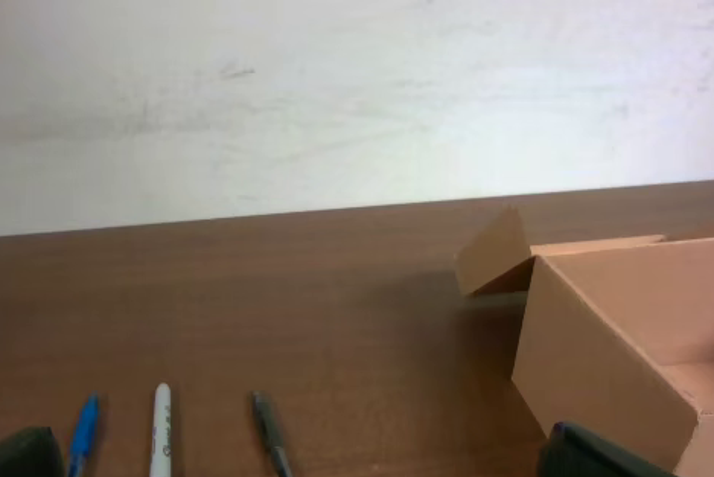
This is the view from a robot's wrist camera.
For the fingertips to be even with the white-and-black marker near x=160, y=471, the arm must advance 13.5 centimeters.
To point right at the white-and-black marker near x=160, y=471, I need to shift 8.5 centimeters to the left and 15.5 centimeters down.
